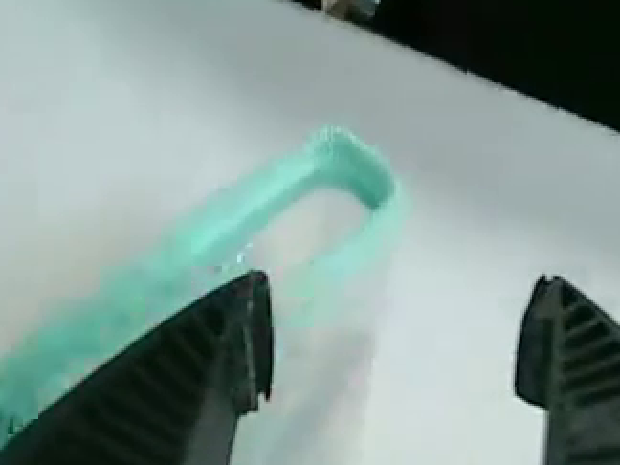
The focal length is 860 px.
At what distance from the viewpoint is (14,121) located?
19.36 inches

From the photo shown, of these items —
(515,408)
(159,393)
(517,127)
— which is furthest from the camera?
(517,127)

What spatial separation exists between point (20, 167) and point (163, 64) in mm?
111

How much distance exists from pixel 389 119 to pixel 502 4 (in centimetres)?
15.8

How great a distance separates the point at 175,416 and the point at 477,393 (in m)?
0.31

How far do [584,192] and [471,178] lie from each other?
2.47 inches

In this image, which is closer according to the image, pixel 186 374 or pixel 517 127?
pixel 186 374

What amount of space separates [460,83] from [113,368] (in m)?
0.44

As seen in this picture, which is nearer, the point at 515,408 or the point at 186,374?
the point at 186,374

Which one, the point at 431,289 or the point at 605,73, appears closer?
the point at 431,289

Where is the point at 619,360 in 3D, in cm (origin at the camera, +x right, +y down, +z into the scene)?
(4.0, 1.6, 11.1)

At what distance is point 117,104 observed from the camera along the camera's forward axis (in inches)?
19.84

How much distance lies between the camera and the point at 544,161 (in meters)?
0.49

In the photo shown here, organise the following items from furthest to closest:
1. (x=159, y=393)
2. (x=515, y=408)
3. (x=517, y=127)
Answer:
(x=517, y=127) > (x=515, y=408) > (x=159, y=393)

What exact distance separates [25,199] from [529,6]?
35.0cm

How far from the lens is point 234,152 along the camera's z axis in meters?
0.48

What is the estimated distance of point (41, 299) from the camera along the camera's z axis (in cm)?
41.8

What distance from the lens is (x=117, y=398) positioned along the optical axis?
0.11 metres

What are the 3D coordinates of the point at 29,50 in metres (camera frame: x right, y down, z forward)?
(-0.172, -0.112, 0.530)

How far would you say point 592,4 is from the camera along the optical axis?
1.751 feet

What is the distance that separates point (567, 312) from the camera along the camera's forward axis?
123mm

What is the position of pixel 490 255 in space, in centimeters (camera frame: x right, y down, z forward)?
(9.3, 1.2, 44.5)

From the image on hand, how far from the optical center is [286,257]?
439 mm
